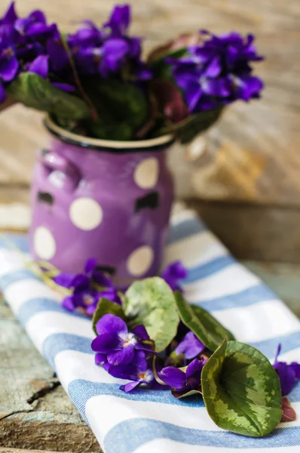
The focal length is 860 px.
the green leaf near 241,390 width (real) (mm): 33
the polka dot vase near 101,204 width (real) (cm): 9.1
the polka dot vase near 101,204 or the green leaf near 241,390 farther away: polka dot vase
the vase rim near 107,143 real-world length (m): 0.064
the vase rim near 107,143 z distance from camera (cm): 43.2
